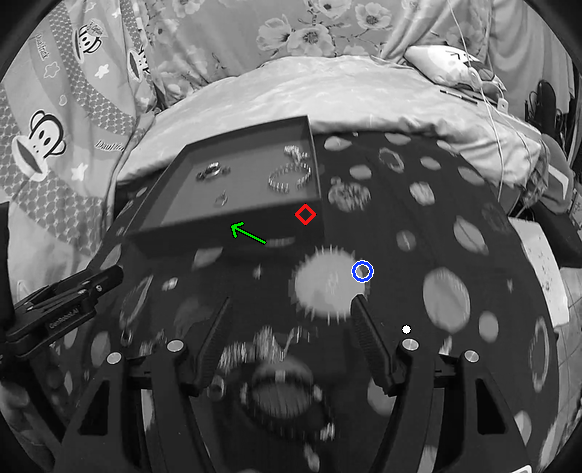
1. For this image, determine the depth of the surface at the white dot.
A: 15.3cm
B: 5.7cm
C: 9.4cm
A: 15.3cm
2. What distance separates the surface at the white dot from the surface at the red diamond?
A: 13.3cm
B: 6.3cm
A: 13.3cm
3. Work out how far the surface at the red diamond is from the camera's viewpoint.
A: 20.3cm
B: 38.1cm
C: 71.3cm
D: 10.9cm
A: 20.3cm
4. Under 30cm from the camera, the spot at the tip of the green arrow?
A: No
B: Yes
B: Yes
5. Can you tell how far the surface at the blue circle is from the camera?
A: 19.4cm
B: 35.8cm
A: 19.4cm
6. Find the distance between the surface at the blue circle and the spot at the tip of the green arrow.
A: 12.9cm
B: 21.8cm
A: 12.9cm
